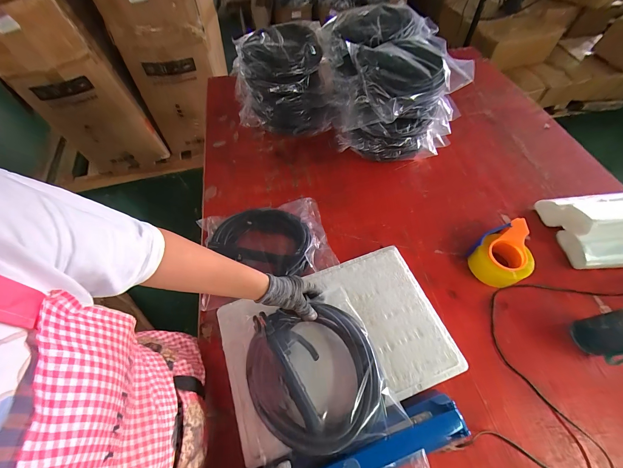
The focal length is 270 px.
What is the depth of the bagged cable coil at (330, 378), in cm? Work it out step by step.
Endpoints: (317, 295), (317, 457)
Physical size ~ 27.9 cm
Size in the image = 457 - 295 = 162 px
Distance from the camera = focal length * physical size / size in the image = 270 * 27.9 / 162 = 46.5 cm
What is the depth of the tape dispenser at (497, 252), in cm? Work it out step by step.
Endpoints: (468, 265), (529, 233)
Physical size ~ 16.7 cm
Size in the image = sqrt((529 - 468)**2 + (265 - 233)**2) = 69 px
Distance from the camera = focal length * physical size / size in the image = 270 * 16.7 / 69 = 65.3 cm
